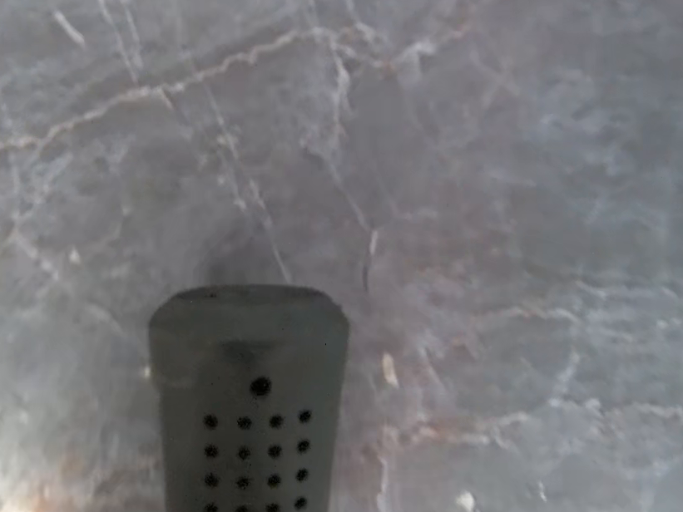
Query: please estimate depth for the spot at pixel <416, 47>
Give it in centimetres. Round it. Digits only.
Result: 9
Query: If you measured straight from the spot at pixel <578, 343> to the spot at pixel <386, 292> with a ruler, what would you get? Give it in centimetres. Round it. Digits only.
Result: 4
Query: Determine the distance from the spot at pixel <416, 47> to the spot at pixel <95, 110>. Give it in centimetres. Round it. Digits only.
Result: 5
